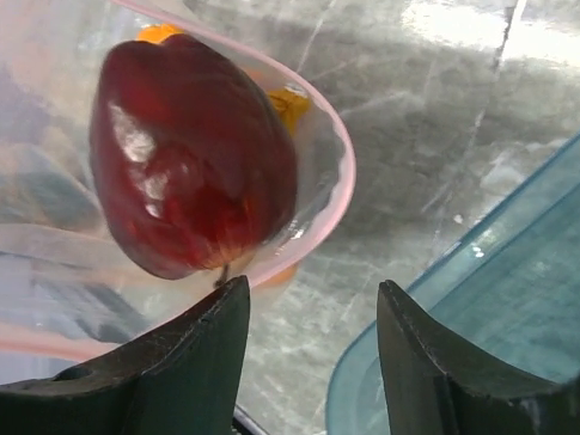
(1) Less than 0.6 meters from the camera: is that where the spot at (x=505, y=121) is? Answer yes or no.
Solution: Yes.
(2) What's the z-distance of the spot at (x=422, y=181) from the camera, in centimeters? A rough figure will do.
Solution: 27 centimeters.
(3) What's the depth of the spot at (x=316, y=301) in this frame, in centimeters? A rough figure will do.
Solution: 35 centimeters.
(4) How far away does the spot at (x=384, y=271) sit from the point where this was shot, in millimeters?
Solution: 301 millimeters.
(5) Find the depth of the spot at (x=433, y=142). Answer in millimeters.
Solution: 265 millimeters.
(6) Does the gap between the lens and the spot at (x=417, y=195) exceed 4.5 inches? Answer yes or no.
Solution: Yes.
